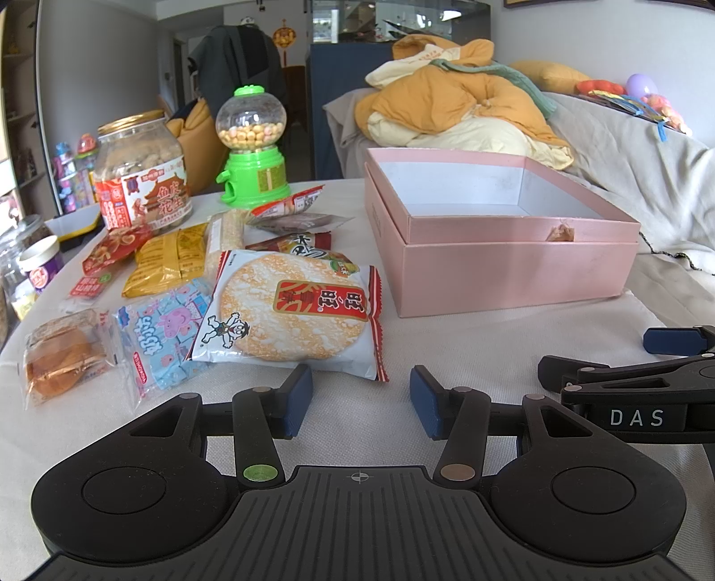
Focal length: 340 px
[request] In top-left-origin pixel coordinates, would checking whether the y of the peanut jar is below the y of the blue candy pack at [157, 330] numerically return true?
[reply] yes
[request] Which way, left or right, would the big rice cracker pack at [294, 309] travel in the picture if someone kicked it straight at the peanut jar?
[reply] left
[request] In which direction, leftward or rightward from the camera, would a sideways sweep of the peanut jar bring it into contact with the green gumball dispenser?
[reply] rightward
[request] Raising the minimum range of a depth filter until one of the big rice cracker pack at [294, 309] or the peanut jar is dropped, which goes first?
[reply] the big rice cracker pack
[request] Filling the blank in 'the big rice cracker pack at [294, 309] is to the ___ of the blue candy pack at [157, 330]', which word makes it false, left or right?
[reply] left
